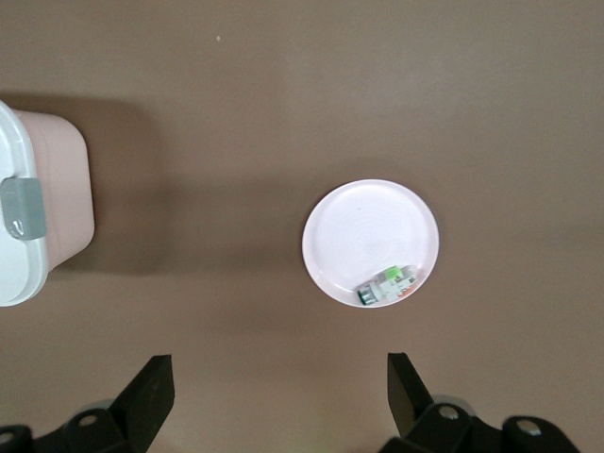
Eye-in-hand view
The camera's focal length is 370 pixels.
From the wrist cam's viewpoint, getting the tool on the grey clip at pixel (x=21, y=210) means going up.
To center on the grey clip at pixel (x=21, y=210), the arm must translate left.
